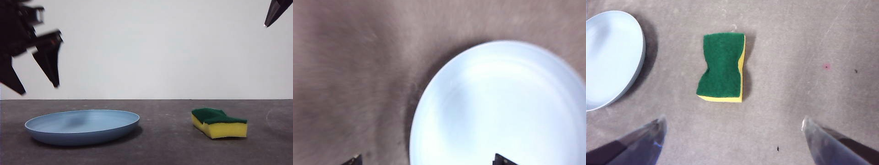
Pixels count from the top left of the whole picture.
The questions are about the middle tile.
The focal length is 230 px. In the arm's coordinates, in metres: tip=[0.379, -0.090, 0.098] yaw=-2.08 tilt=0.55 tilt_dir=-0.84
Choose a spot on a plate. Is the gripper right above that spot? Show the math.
Plate: at (500, 136)
Going straight down, the gripper lands at: (412, 159)
Error right in the image ≈ 0.091 m
Error up in the image ≈ 0.021 m
Image right, in the arm's axes = (cos(yaw), sin(yaw)) = (cos(-2.08), sin(-2.08)) = (-0.487, -0.873)
Image up, in the arm's axes = (-sin(yaw), cos(yaw)) = (0.873, -0.487)
Move = error right * image right + error up * image up = 0.091 * (-0.487, -0.873) + 0.021 * (0.873, -0.487) = (-0.026, -0.090) m
New position = tip + move = (0.379, -0.090) + (-0.026, -0.090) = (0.353, -0.180) m
Distance to move = sqrt((-0.026)^2 + (-0.090)^2) = 0.094 m
Lined up (within 0.02 m)? 0.094 >= 0.02, so no
